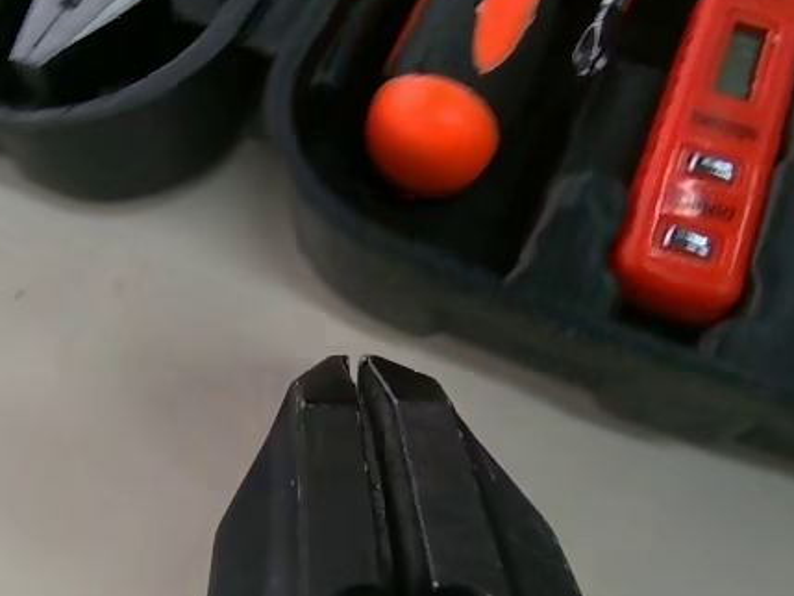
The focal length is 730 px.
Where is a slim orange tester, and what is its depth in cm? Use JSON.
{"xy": [715, 123], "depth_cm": 10.9}
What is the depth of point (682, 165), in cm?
10.6
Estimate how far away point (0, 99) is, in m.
0.123
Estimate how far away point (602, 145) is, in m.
0.117
